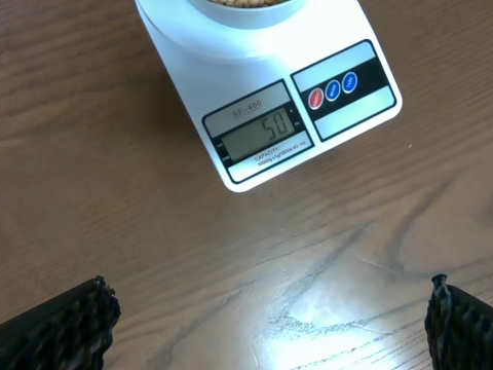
Along the gripper's pointing direction, how far is the fingertip plane from the scale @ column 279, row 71? Measure in inches. 7.4 inches
Compute the x-y correction (gripper frame, no approach) needed to point the gripper at the scale. Measure in inches. right by 0.2 inches / up by 1.6 inches
